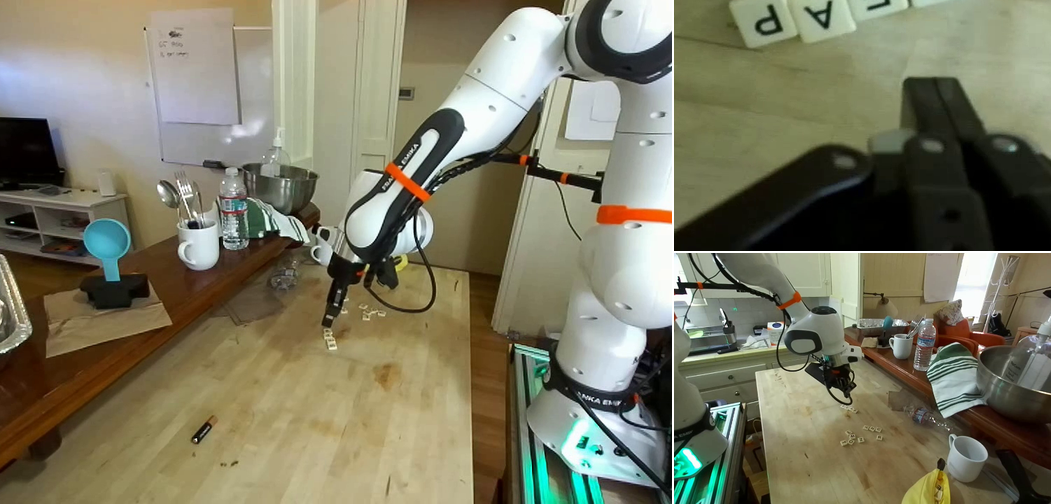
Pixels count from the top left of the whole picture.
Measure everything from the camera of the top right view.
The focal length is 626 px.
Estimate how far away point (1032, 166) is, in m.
0.120
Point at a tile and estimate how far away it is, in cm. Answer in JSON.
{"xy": [821, 13], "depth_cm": 20.5}
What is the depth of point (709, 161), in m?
0.248
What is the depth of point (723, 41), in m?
0.216
